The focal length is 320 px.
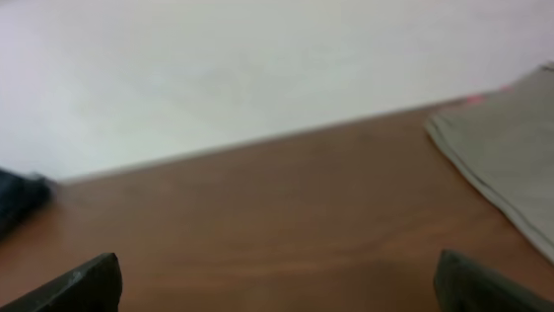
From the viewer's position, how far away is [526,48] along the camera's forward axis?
52.1 cm

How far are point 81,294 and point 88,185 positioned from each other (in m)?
0.664

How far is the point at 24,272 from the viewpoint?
43.5 cm

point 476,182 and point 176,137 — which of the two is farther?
point 176,137

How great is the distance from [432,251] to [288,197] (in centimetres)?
19.3

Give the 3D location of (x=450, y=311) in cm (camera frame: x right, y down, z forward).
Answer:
(4.6, 4.1, 8.4)

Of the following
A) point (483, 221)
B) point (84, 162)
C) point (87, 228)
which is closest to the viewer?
point (483, 221)

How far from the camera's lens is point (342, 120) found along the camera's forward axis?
59.3 cm

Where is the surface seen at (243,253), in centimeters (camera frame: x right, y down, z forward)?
(-3.8, 11.2, 36.7)

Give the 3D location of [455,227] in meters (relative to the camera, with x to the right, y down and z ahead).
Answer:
(0.183, 0.073, 0.325)

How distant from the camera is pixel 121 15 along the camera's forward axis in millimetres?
527

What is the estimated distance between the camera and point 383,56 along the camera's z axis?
1.764 feet

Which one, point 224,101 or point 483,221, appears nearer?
point 483,221

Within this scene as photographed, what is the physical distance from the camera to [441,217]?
341mm

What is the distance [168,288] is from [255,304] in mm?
108

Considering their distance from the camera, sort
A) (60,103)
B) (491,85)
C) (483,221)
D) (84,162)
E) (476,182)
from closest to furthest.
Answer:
(483,221) → (476,182) → (491,85) → (60,103) → (84,162)

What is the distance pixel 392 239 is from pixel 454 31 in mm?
379

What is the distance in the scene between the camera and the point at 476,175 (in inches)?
14.86

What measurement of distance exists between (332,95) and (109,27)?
1.303 ft

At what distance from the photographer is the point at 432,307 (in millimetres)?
257

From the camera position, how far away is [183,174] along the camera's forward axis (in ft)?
1.920

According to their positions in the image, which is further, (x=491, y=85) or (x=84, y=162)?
(x=84, y=162)

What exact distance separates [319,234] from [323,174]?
0.128m
